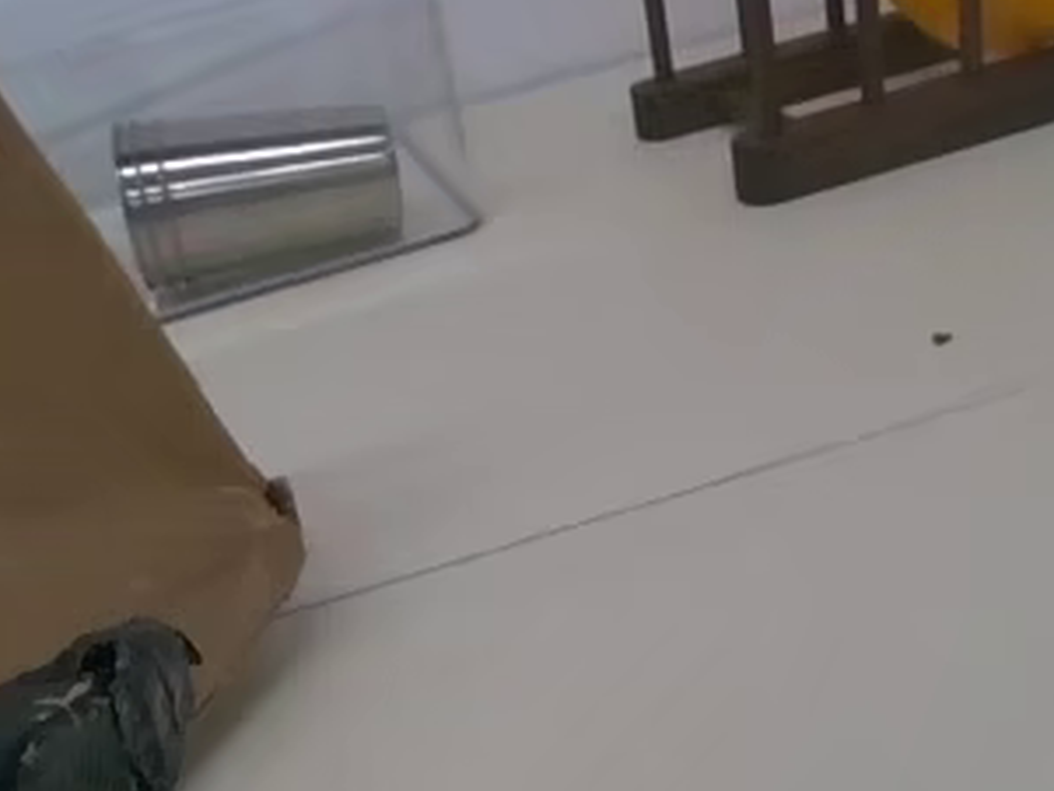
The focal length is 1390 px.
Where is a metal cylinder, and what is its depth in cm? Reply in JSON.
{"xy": [246, 204], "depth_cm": 46.2}
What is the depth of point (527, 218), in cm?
48.2
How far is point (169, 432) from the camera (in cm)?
25.7
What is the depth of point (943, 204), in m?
0.41
